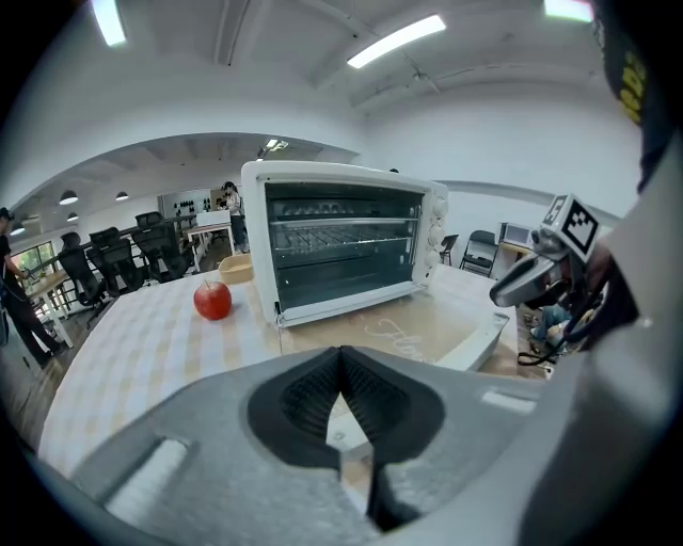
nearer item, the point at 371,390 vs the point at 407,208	The point at 371,390.
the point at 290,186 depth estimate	22 cm.
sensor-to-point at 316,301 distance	31 cm.
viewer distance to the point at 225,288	30 cm.
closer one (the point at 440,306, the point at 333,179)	The point at 333,179.
